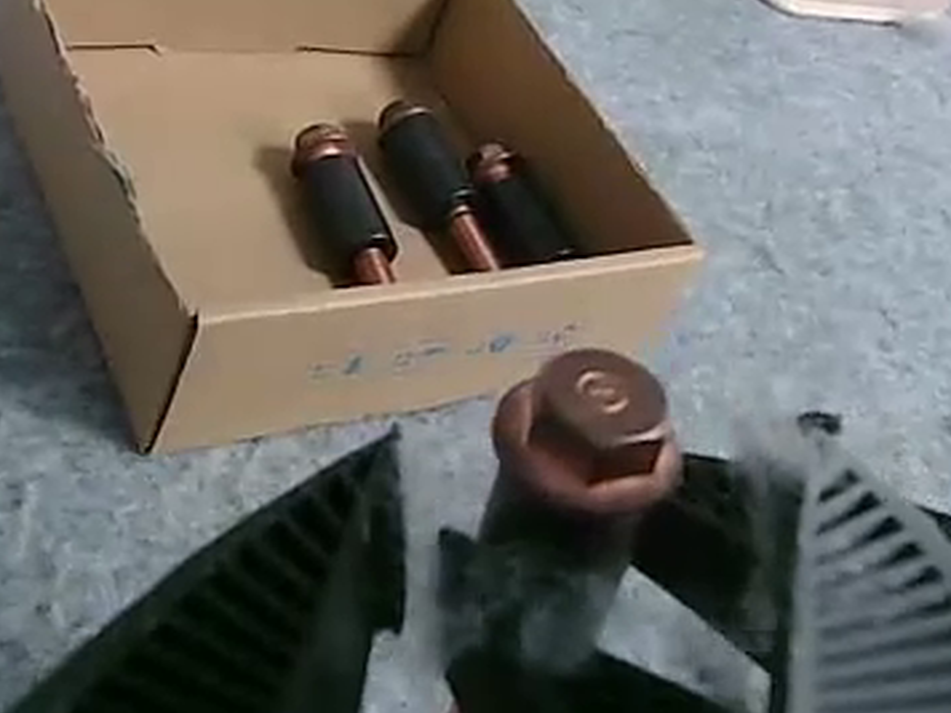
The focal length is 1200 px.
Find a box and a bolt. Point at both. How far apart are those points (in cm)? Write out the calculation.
Box: pixel (166, 46), depth ~ 37.7 cm
Bolt: pixel (599, 407), depth ~ 12.2 cm
Offset across the image ~ 14.0 cm
Depth offset = 37.7 - 12.2 = 25.5 cm
Straight-line distance = sqrt(offset across the image**2 + depth offset**2) = sqrt(14.0**2 + 25.5**2) = 29.1 cm
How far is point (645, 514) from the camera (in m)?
0.12
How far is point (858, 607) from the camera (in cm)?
10.2
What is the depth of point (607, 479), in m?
0.12
